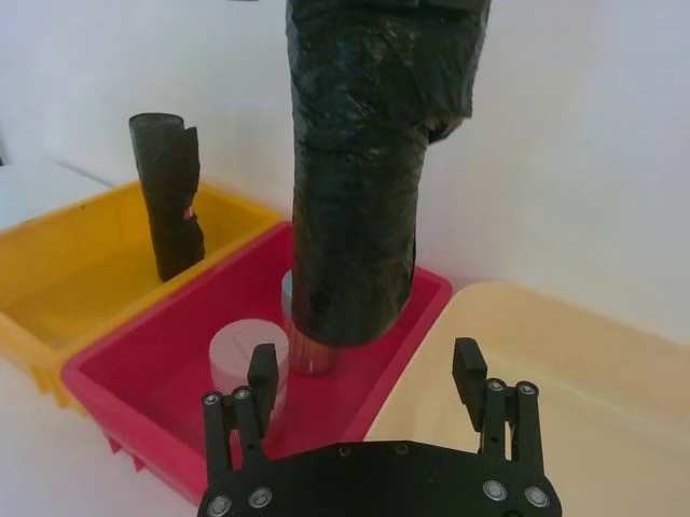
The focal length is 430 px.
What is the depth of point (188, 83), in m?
0.444
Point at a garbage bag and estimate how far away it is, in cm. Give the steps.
Pixel: (166, 148)
Edge pixels: (144, 199), (196, 189)
Apparent span = √((196 − 144)² + (199 − 189)²) = 53 px
Actual span ≈ 4.6 cm
Distance from the camera = focal length × actual span / apparent span = 430 × 4.6 / 53 = 37.3 cm
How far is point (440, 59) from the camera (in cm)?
12.1
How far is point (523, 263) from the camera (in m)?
0.355
